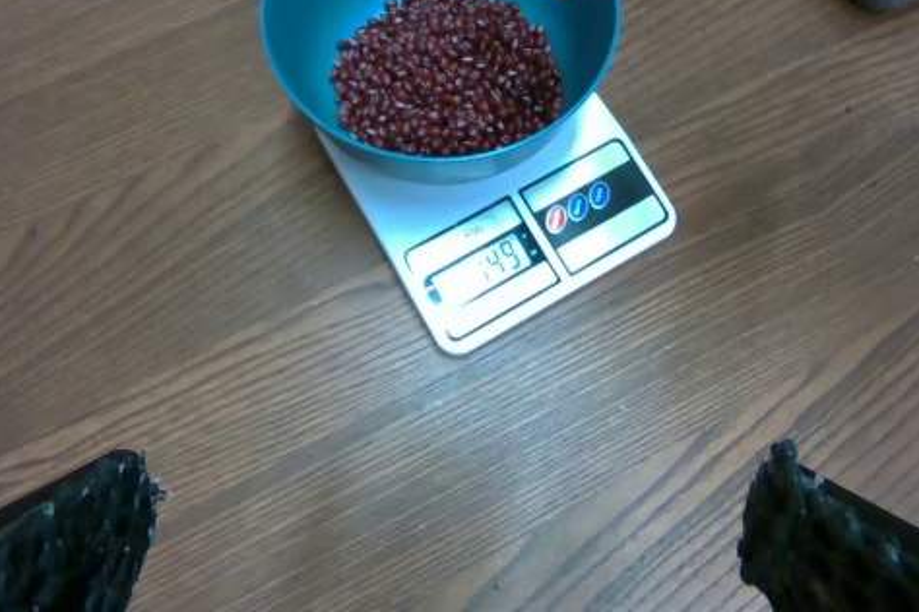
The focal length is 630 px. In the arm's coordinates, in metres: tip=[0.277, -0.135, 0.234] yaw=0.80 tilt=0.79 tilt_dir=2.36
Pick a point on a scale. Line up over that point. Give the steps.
Scale: pixel (615, 206)
Where the gripper would land: (454, 486)
Offset right in the picture ≈ 0.089 m
Offset up in the picture ≈ 0.148 m
Picture right, in the arm's axes = (cos(yaw), sin(yaw)) = (cos(0.80), sin(0.80)) = (0.697, 0.717)
Picture up, in the arm's axes = (-sin(yaw), cos(yaw)) = (-0.717, 0.697)
Move = offset right × picture right + offset up × picture up = 0.089 × (0.697, 0.717) + 0.148 × (-0.717, 0.697) = (-0.044, 0.167) m
New position = tip + move = (0.277, -0.135) + (-0.044, 0.167) = (0.233, 0.032) m
Length of the move = √((-0.044)² + 0.167²) = 0.173 m
Lined up before moving (within 0.02 m)? 0.173 ≥ 0.02, so no
